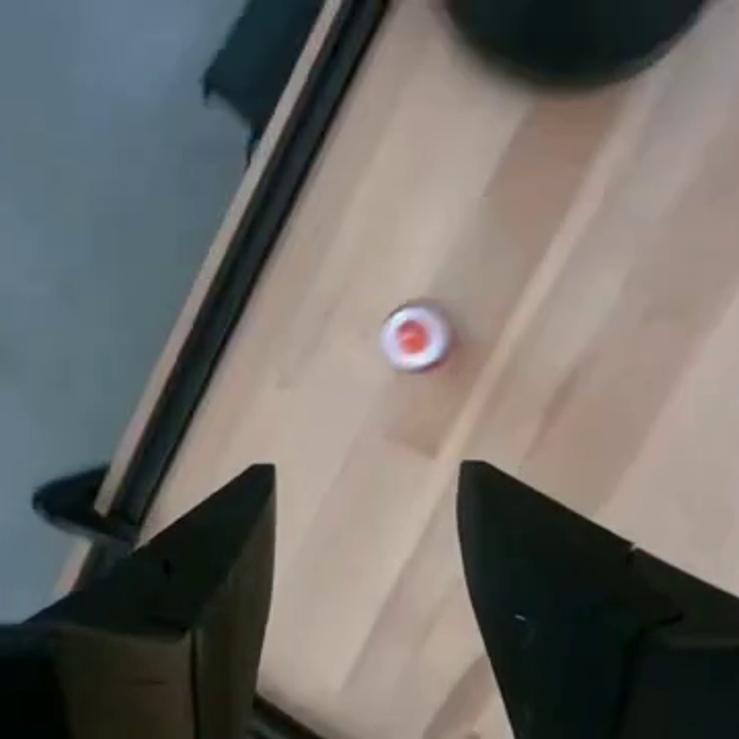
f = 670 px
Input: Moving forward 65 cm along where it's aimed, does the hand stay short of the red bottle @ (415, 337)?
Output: no
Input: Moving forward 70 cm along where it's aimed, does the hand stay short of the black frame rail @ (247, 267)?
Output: no
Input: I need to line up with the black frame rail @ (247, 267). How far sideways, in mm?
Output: Estimate: 53 mm to the left.
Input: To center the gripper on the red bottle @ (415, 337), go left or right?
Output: For the red bottle @ (415, 337), it's right.
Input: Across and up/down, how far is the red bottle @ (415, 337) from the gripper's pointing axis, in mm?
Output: You'd move 49 mm to the right and 59 mm down.
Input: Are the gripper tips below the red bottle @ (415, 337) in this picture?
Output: Yes.
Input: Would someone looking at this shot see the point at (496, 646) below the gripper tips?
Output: Yes.
